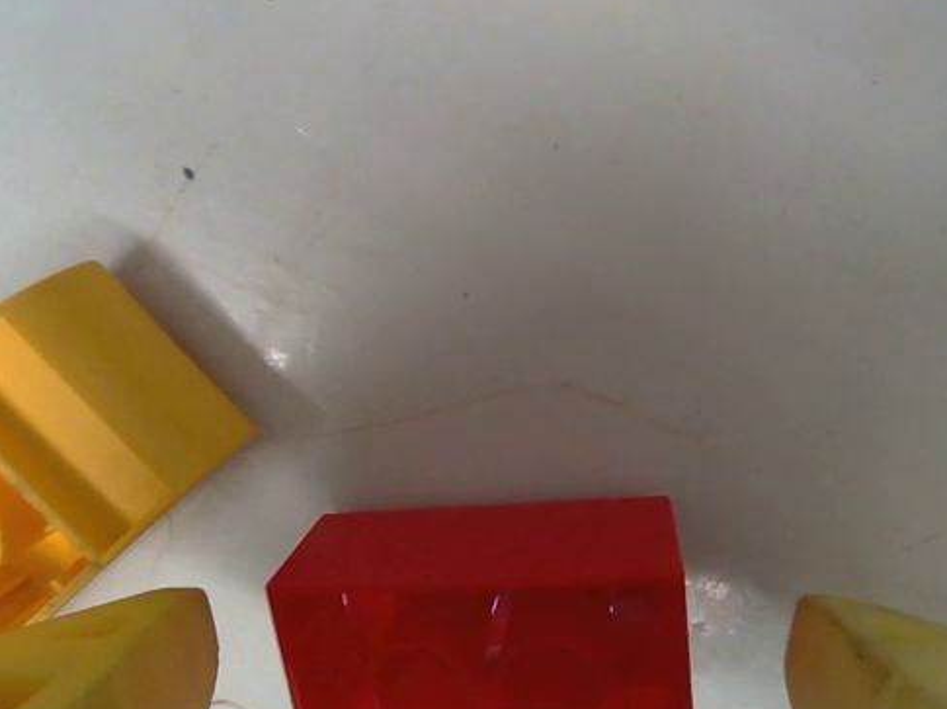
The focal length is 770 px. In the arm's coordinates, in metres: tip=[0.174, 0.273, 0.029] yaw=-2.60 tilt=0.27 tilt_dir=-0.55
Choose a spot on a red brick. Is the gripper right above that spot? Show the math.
Red brick: at (491, 649)
Where the gripper would land: (505, 629)
Offset right in the image ≈ -0.001 m
Offset up in the image ≈ 0.001 m
Image right, in the arm's axes = (cos(yaw), sin(yaw)) = (cos(-2.60), sin(-2.60)) = (-0.857, -0.516)
Image up, in the arm's axes = (-sin(yaw), cos(yaw)) = (0.516, -0.857)
Move = offset right × image right + offset up × image up = -0.001 × (-0.857, -0.516) + 0.001 × (0.516, -0.857) = (0.001, 0.000) m
Goal = tip + move = (0.174, 0.273) + (0.001, 0.000) = (0.175, 0.273) m
Length of the move = √(0.001² + 0.000²) = 0.001 m
Lined up (within 0.02 m)? 0.001 < 0.02, so yes
